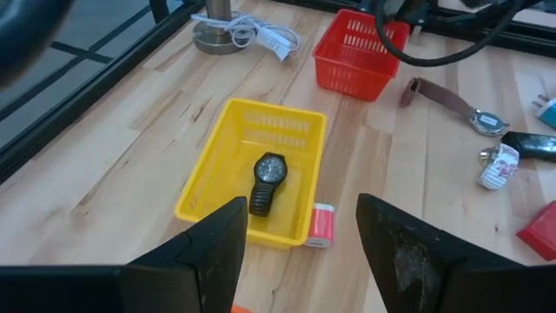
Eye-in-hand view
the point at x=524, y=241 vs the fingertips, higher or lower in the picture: Lower.
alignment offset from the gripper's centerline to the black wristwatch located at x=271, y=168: 20 millimetres left / 60 millimetres down.
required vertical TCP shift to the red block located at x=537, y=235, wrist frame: 111 millimetres down.
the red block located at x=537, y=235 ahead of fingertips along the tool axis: 141 millimetres.
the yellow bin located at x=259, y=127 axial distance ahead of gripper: 232 millimetres.
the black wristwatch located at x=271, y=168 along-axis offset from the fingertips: 192 millimetres.
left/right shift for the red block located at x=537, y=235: 247 millimetres right.
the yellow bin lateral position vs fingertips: 36 millimetres left.
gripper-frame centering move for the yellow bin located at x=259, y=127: 36 millimetres left / 23 millimetres down.
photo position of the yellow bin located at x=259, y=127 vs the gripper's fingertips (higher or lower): Higher.
